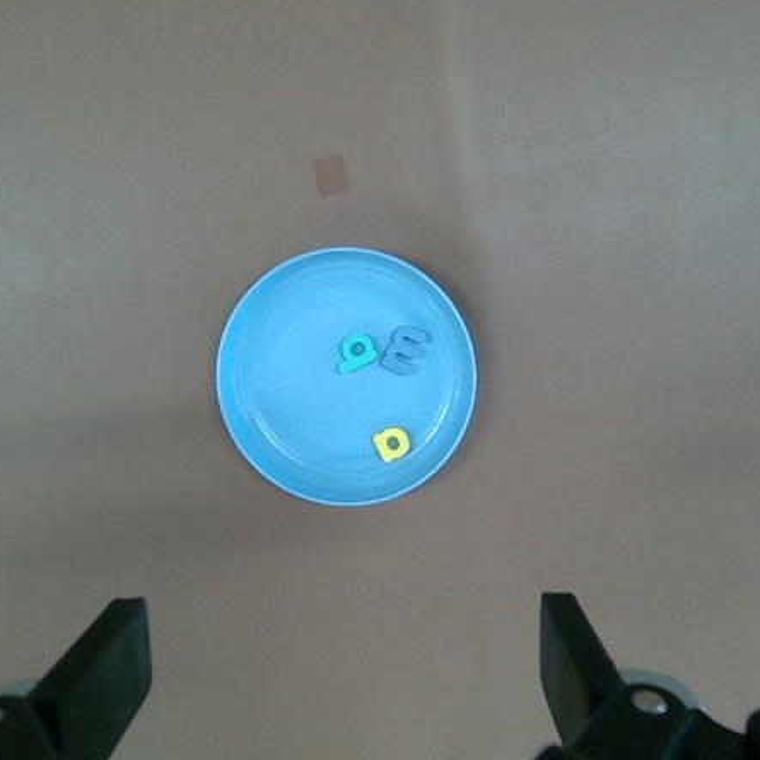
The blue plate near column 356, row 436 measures 197 millimetres across.
